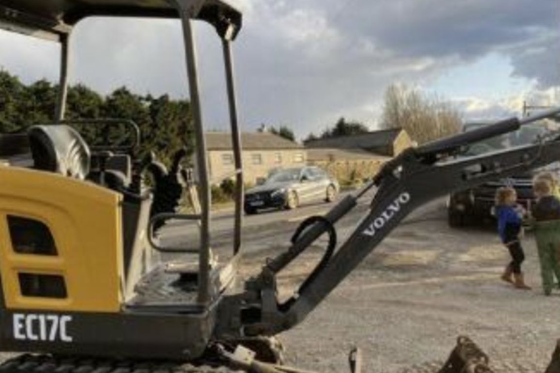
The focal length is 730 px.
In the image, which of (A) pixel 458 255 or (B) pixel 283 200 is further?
(B) pixel 283 200

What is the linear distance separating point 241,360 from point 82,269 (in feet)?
4.09

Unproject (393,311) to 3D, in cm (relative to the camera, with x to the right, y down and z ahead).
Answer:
(128, 141, 811)

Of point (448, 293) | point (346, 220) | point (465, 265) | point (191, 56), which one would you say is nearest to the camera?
point (191, 56)

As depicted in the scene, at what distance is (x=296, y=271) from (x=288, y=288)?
1.28 m

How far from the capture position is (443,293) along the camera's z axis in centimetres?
919

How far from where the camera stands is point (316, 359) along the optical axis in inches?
247

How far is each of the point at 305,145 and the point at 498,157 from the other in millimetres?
71727

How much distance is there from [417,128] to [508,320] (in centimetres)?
5465

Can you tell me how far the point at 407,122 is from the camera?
62.9 metres

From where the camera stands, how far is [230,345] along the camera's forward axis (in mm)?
5181

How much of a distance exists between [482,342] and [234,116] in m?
3.24

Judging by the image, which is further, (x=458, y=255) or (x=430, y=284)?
(x=458, y=255)

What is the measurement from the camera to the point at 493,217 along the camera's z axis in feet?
47.5

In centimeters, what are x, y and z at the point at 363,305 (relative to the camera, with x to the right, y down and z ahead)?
(99, 141, 852)

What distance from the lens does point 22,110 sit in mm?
21981

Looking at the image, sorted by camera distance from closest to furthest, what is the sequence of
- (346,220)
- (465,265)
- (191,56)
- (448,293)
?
(191,56) → (448,293) → (465,265) → (346,220)

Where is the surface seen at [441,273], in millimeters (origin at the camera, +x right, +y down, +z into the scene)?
(2366, 1278, 10589)

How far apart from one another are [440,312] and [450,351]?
1653 mm

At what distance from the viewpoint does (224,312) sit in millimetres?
4716

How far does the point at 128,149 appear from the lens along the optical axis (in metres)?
5.71

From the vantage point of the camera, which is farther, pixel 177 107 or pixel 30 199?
pixel 177 107

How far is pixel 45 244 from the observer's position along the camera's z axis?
4273 millimetres
